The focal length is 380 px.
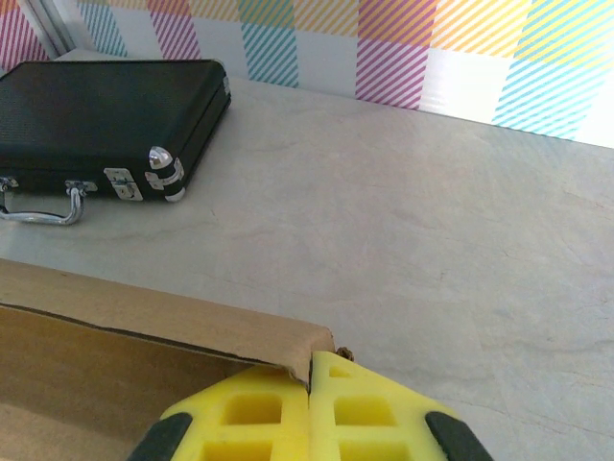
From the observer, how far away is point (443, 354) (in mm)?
269

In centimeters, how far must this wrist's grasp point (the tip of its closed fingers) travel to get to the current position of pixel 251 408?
2.4

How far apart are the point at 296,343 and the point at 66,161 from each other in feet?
1.230

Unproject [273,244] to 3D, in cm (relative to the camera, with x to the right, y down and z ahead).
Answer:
(-2.6, 1.2, 35.0)

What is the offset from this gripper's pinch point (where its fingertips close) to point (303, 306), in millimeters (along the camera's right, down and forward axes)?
(-1, 25, 212)

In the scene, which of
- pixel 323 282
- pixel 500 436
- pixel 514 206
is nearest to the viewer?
pixel 500 436

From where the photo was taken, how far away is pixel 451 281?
0.309 metres

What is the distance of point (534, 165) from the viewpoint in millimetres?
395

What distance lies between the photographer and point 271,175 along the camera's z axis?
416 mm

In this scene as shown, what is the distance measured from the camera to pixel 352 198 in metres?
0.382

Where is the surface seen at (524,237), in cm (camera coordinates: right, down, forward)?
(19.7, 0.5, 33.3)

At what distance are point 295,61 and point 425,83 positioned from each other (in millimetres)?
181

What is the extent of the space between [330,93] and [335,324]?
0.352 m

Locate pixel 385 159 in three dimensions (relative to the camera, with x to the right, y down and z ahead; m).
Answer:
(0.092, -0.080, 0.419)

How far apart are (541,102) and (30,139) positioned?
53.9 cm

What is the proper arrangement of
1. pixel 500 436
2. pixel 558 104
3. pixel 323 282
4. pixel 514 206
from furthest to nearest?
pixel 558 104 → pixel 514 206 → pixel 323 282 → pixel 500 436

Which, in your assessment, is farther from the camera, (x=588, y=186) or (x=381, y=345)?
(x=588, y=186)

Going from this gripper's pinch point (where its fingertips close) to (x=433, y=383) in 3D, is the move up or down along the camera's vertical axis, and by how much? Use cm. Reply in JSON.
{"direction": "down", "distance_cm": 6.9}

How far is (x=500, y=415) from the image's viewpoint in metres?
0.241

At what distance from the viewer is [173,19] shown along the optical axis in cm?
56.8

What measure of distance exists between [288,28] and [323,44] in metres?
0.053

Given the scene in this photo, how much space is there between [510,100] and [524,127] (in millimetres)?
37

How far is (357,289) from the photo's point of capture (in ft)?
1.021

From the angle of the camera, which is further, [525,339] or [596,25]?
[596,25]

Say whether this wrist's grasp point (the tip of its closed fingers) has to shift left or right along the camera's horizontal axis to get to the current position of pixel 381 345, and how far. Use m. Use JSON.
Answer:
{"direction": "right", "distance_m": 0.057}

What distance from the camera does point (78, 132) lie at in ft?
1.251

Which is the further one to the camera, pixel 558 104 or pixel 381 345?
pixel 558 104
